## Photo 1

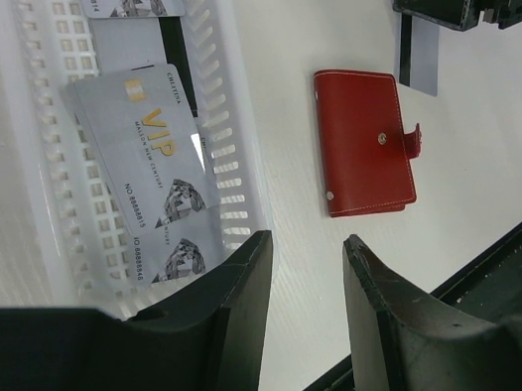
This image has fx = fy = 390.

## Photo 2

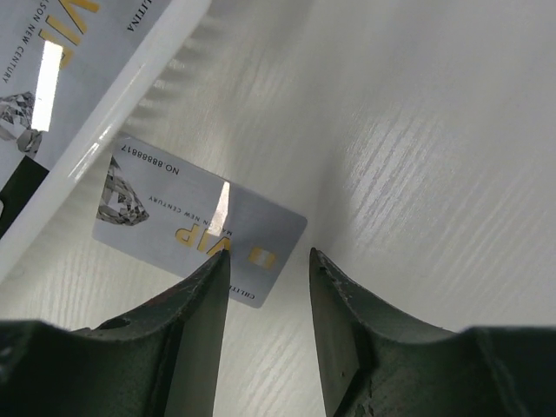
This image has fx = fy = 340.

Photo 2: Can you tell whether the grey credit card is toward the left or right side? left
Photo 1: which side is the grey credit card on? left
